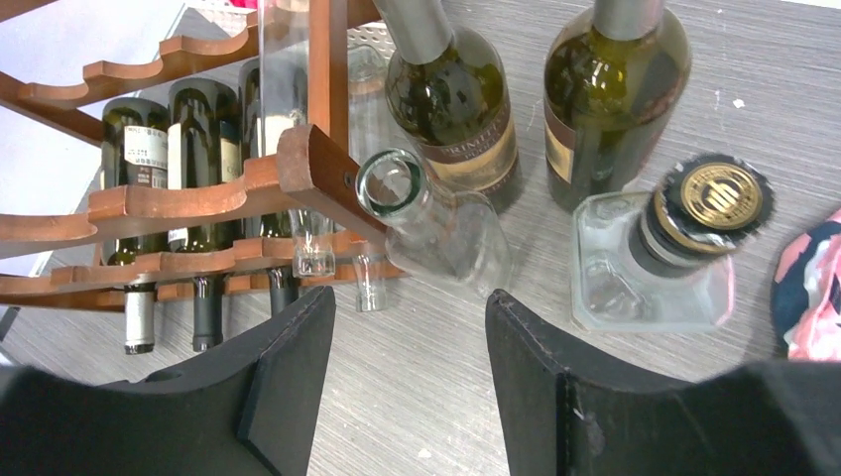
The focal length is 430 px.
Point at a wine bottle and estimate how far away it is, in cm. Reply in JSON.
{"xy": [445, 81], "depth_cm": 23.1}
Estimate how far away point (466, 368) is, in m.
0.397
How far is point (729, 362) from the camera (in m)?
0.338
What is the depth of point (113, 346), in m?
0.527
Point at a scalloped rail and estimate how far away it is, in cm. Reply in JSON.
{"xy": [190, 55], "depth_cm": 39.7}
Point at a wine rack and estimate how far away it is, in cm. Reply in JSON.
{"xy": [130, 210], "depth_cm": 20.9}
